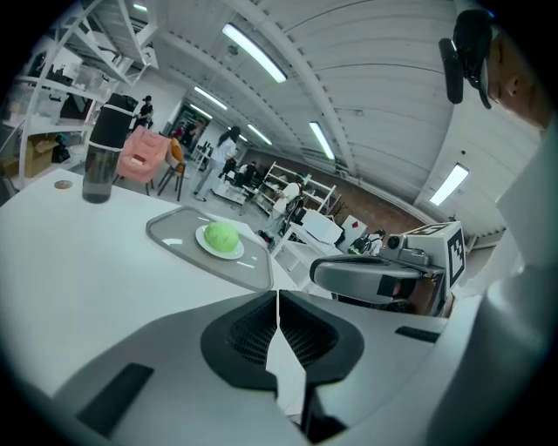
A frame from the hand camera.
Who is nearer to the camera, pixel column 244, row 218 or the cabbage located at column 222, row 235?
The cabbage located at column 222, row 235 is in front.
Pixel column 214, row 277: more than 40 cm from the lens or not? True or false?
false
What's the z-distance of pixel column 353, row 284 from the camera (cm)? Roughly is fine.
I'd estimate 10 cm.
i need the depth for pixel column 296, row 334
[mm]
Somewhere near 81 mm.
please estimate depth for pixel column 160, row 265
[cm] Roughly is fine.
Depth: 20 cm.
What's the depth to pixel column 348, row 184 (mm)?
About 3721 mm.
